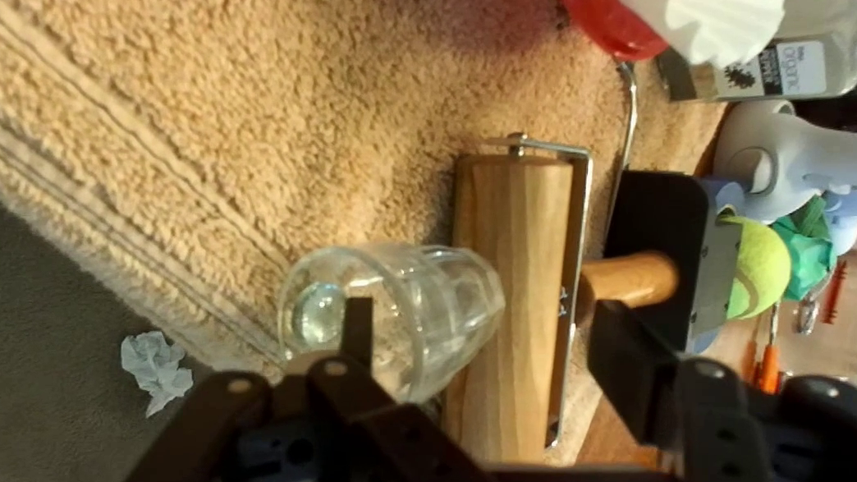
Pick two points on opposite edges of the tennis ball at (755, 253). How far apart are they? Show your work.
Real size ≈ 5.5 cm
Opposite edges: (753, 220), (760, 313)
Size in pixels = √((760 − 753)² + (313 − 220)²) = 93 px
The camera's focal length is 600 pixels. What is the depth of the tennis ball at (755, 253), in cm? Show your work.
Depth = focal length × real size / size in pixels = 600 × 5.5 / 93 = 35.5 cm
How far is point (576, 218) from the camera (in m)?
0.233
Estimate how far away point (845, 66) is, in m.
0.271
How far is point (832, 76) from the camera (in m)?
0.277
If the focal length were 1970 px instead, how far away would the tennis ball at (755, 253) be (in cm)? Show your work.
Depth = focal length × real size / size in pixels = 1970 × 5.5 / 93 = 116.5 cm
